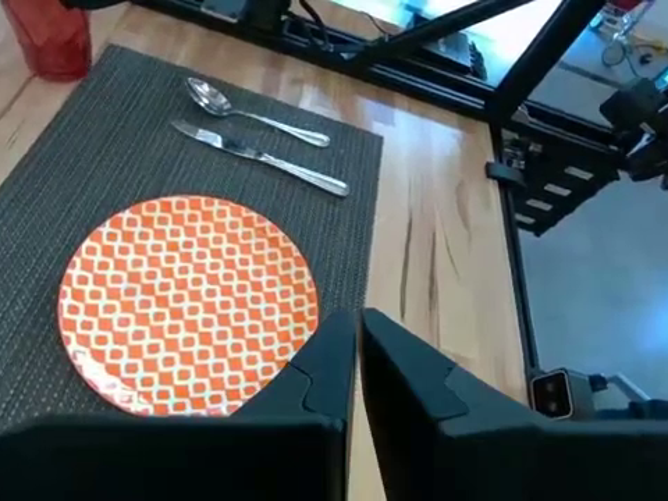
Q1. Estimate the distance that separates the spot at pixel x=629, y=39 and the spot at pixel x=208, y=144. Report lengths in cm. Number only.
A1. 409.4

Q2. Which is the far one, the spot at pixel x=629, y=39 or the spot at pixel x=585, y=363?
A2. spot at pixel x=629, y=39

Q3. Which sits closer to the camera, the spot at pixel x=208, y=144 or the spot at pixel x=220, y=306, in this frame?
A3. spot at pixel x=220, y=306

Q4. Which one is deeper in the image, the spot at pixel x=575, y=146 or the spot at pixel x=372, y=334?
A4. spot at pixel x=575, y=146

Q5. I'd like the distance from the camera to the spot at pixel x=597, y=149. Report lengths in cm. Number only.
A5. 78.0

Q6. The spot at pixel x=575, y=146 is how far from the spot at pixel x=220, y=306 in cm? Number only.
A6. 66.3

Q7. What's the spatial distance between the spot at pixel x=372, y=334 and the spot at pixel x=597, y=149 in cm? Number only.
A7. 83.3

